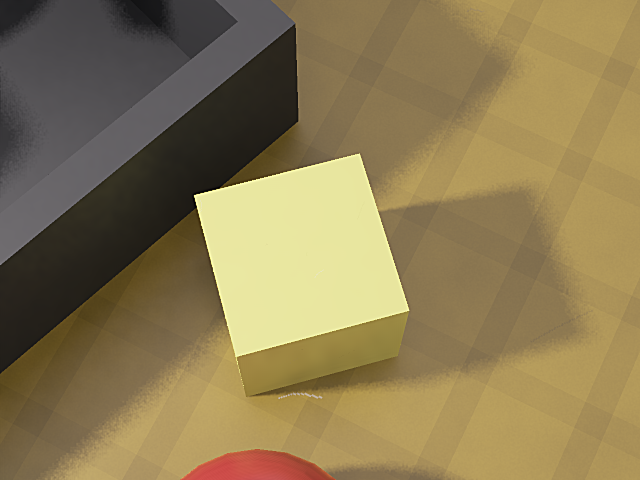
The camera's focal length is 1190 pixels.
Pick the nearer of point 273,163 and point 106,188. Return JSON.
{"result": "point 106,188"}
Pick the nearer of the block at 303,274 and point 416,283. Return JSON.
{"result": "block at 303,274"}
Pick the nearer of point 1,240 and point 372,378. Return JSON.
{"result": "point 1,240"}
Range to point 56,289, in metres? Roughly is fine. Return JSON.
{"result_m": 0.42}
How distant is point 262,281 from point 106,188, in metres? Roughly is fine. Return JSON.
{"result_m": 0.06}
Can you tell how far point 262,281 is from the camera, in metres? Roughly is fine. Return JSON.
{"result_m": 0.39}
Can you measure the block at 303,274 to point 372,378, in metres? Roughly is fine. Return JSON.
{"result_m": 0.07}
